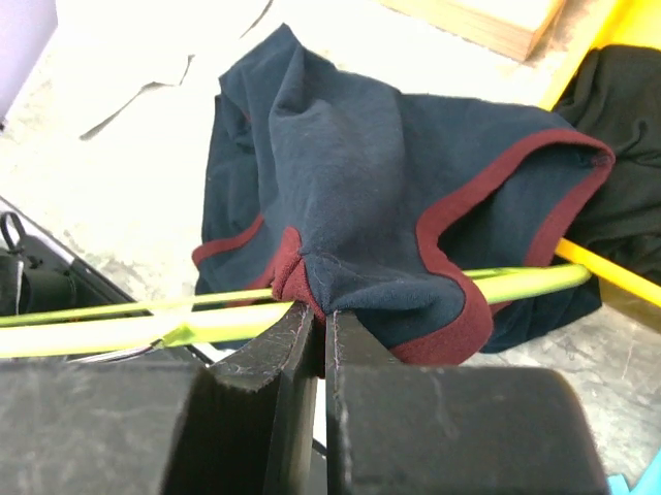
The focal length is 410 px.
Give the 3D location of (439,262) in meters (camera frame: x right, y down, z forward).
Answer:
(0.048, 0.008, 0.193)

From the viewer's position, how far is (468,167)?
274 mm

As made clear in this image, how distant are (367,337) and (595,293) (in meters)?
0.330

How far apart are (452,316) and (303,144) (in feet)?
0.431

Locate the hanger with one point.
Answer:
[207, 321]

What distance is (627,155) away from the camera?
12.09 inches

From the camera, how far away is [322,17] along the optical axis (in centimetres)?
45.3

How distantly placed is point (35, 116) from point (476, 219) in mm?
591

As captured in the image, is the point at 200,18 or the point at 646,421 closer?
the point at 646,421

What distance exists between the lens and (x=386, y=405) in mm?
34

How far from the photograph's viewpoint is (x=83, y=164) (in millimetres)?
510

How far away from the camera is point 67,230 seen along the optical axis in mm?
503

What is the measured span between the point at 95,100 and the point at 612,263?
0.583m

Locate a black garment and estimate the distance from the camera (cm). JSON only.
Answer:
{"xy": [631, 155], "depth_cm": 30.6}

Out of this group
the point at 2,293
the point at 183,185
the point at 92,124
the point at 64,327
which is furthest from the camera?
the point at 92,124

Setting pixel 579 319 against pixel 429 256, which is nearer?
pixel 429 256

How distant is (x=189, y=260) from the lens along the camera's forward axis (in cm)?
45.3

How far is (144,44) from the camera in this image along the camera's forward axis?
1.553 feet

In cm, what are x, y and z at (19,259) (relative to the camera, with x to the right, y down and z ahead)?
(-31.8, 1.4, 39.9)
